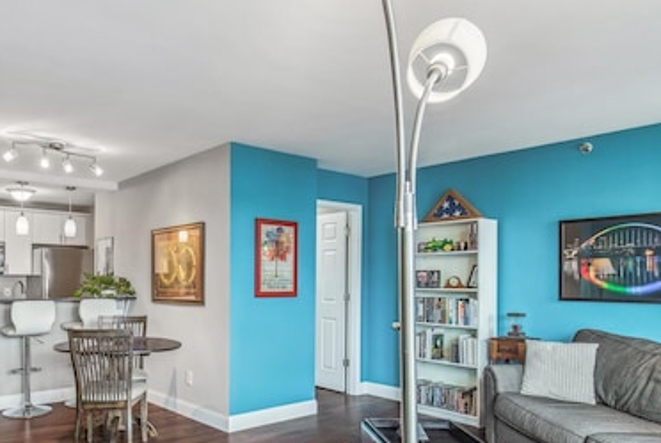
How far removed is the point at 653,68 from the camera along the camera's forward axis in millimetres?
3302

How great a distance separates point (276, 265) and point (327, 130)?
127 cm

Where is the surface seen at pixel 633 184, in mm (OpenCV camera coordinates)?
(2167, -241, 4500)

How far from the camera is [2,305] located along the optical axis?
15.7 ft

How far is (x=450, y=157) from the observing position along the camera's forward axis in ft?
17.7

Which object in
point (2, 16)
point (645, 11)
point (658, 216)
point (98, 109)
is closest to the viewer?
point (2, 16)

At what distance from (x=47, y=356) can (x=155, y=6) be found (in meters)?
4.18

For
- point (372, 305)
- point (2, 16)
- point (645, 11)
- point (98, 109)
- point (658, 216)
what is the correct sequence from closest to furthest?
point (2, 16) → point (645, 11) → point (98, 109) → point (658, 216) → point (372, 305)

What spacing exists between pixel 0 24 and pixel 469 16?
2052mm

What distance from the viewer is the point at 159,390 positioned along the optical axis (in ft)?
16.7

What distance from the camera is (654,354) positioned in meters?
3.81

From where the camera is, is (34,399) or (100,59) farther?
(34,399)

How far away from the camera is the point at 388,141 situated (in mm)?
4640

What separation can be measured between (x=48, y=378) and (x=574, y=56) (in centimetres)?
509

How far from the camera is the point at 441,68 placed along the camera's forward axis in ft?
3.66

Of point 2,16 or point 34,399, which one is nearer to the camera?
point 2,16

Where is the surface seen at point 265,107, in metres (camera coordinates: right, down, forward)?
(-0.45, -0.74, 3.64)

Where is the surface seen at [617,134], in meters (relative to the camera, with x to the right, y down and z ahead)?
(2.09, -0.62, 4.60)

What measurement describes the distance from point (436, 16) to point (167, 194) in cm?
341

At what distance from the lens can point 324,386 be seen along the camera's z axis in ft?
20.2

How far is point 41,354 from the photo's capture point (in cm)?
500

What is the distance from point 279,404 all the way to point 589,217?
9.56 feet

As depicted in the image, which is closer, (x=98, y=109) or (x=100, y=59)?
(x=100, y=59)
